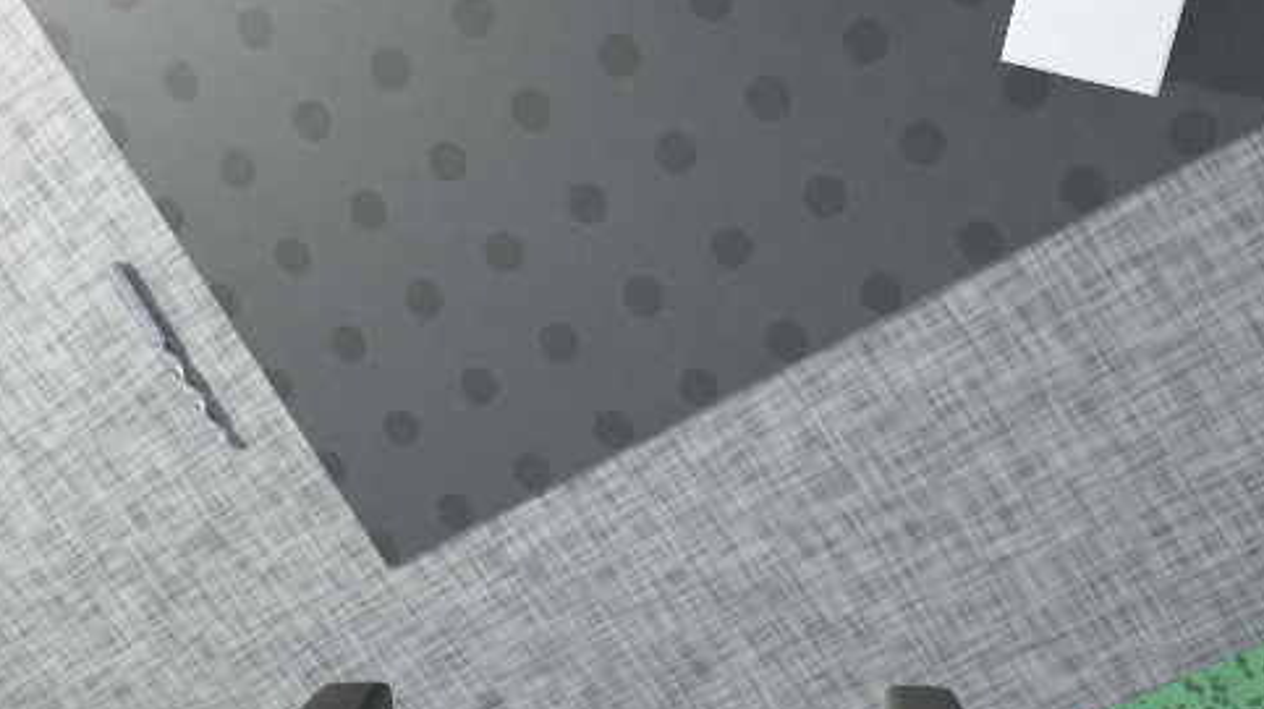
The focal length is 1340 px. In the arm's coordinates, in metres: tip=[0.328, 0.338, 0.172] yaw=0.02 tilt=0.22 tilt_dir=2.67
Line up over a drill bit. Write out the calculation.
Drill bit: pixel (166, 349)
Spot straight below the gripper: (917, 197)
Error right in the picture: about -0.246 m
Error up in the picture: about -0.061 m
Picture right, in the arm's axes = (cos(yaw), sin(yaw)) = (cos(0.02), sin(0.02)) = (1.000, 0.020)
Picture up, in the arm's axes = (-sin(yaw), cos(yaw)) = (-0.020, 1.000)
Move = error right * picture right + error up * picture up = -0.246 * (1.000, 0.020) + (-0.061) * (-0.020, 1.000) = (-0.245, -0.066) m
Target = tip + move = (0.328, 0.338) + (-0.245, -0.066) = (0.083, 0.272) m
Distance to move = sqrt((-0.245)^2 + (-0.066)^2) = 0.254 m
Already lined up (within 0.02 m)? 0.254 >= 0.02, so no
